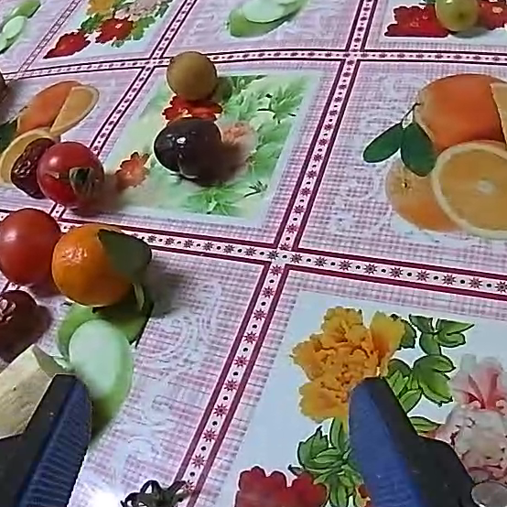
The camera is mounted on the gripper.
Input: how far is the dark glossy fruit seen at (188,146) from the small orange seen at (81,270) in real life
Options: 213 mm | 367 mm | 124 mm | 72 mm
Output: 72 mm
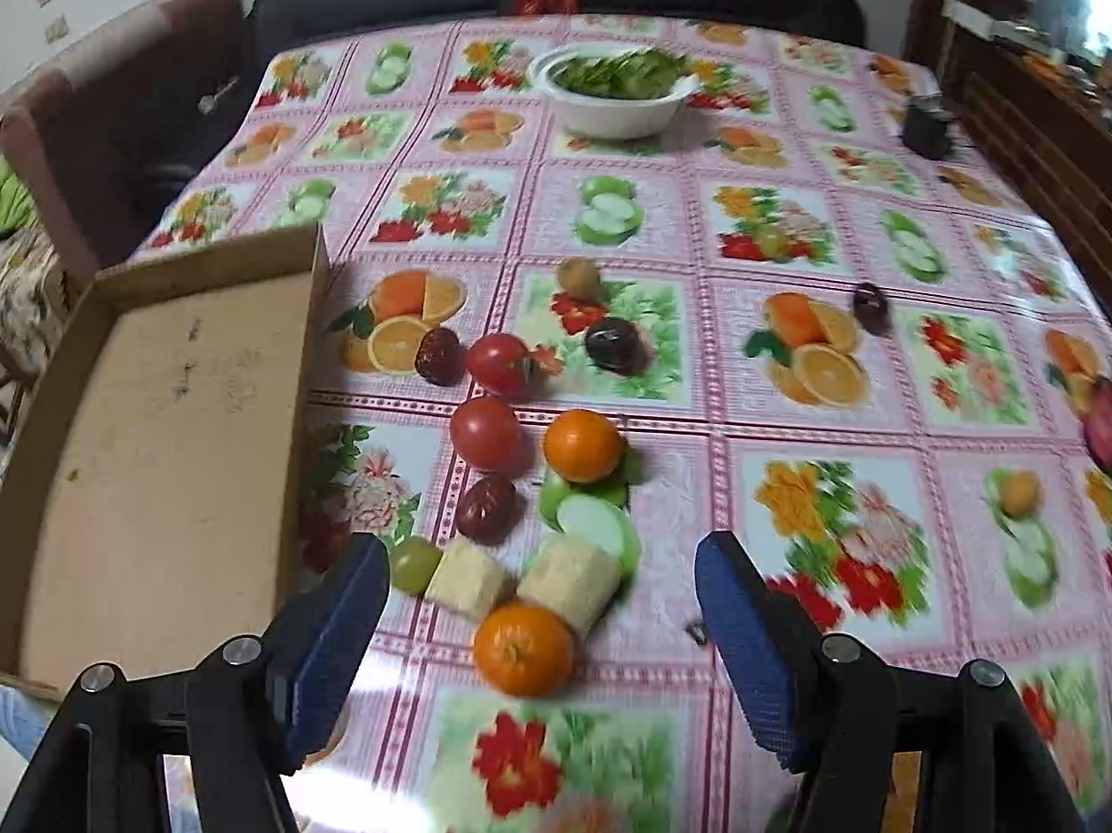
Input: how far is the tomato seen at (486,434) from the cardboard tray seen at (137,541) in real life
Options: 123 mm | 197 mm
Output: 197 mm
